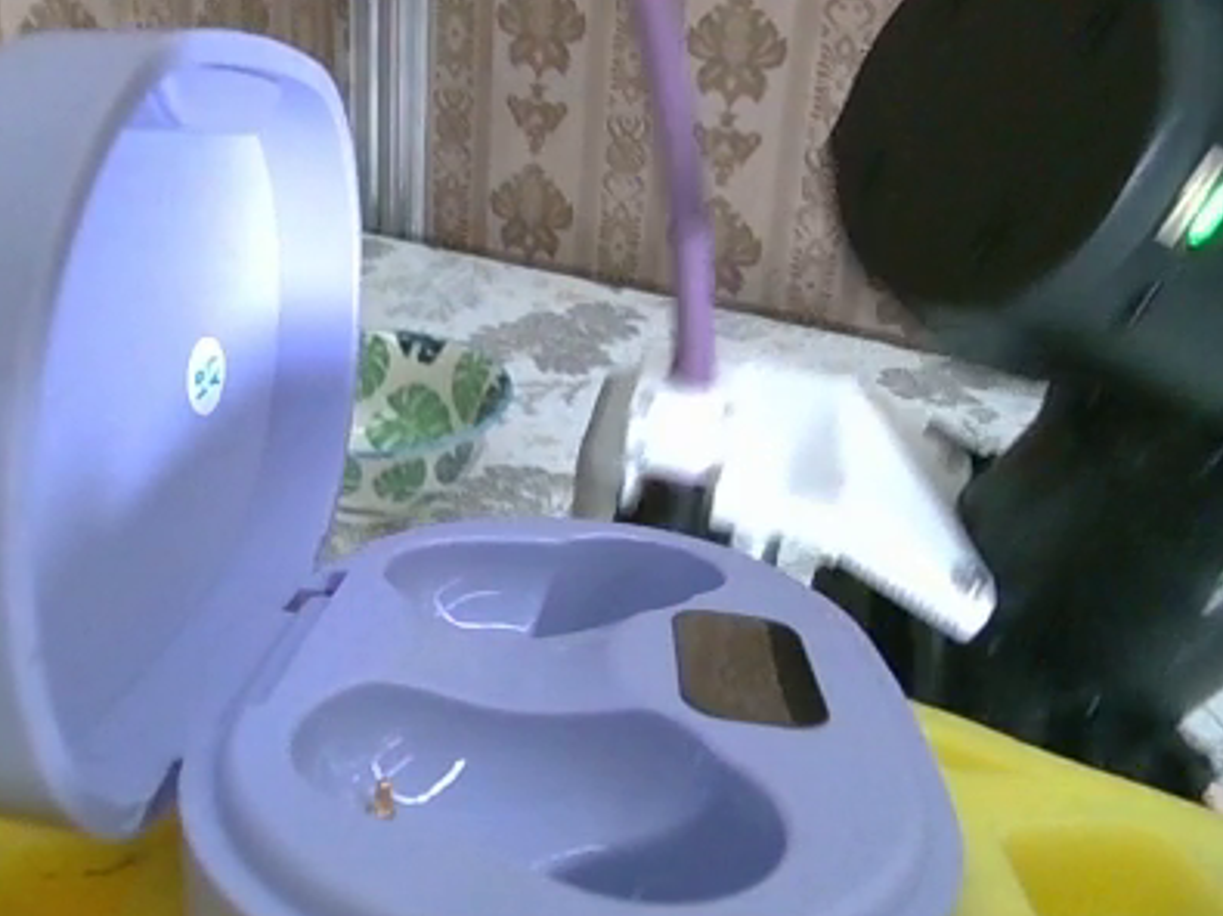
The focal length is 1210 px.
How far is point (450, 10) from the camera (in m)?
0.87
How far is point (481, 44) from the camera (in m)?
0.87
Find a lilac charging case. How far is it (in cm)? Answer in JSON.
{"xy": [379, 911], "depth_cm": 4.7}
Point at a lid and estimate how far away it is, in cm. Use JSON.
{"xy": [91, 403], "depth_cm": 6.8}
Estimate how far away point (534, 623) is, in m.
0.08
